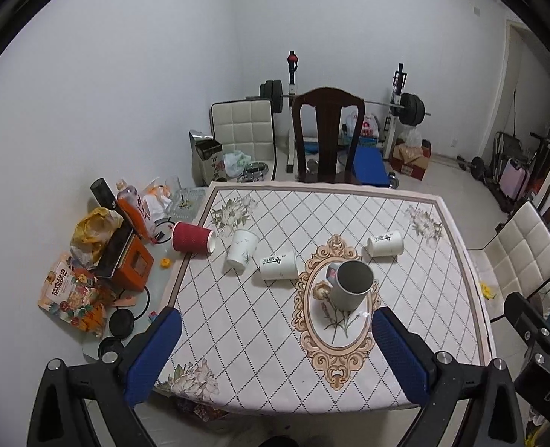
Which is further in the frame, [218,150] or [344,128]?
[344,128]

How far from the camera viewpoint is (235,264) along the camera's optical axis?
0.581 metres

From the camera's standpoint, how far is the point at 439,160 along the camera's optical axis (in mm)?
2367

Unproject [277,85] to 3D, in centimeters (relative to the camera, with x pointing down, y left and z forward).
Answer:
(-123.3, -2.1, 180.8)

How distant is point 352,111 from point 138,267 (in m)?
2.298

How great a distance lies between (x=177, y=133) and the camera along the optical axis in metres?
1.039

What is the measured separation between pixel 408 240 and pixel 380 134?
199.4 cm

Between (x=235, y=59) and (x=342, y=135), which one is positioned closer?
(x=235, y=59)

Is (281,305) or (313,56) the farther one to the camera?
(313,56)

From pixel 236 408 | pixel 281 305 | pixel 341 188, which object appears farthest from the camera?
pixel 341 188

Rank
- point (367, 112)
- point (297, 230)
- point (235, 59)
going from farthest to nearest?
point (367, 112) > point (235, 59) > point (297, 230)

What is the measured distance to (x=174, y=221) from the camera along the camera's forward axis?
0.756 m

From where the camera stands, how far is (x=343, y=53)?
1756 millimetres

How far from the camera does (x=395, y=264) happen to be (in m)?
0.584

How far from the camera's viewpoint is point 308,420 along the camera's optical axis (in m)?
0.779

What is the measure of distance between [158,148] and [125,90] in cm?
32.4

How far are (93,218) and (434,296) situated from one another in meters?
0.971

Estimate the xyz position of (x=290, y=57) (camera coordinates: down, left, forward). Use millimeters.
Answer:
(-1467, -135, 1654)

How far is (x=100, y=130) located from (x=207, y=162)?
27.31 inches

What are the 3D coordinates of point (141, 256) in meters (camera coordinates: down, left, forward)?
(0.088, 0.382, 0.581)

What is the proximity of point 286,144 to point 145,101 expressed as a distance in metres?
1.972

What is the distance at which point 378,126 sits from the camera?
2.215m

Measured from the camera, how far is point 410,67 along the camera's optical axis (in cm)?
169.3
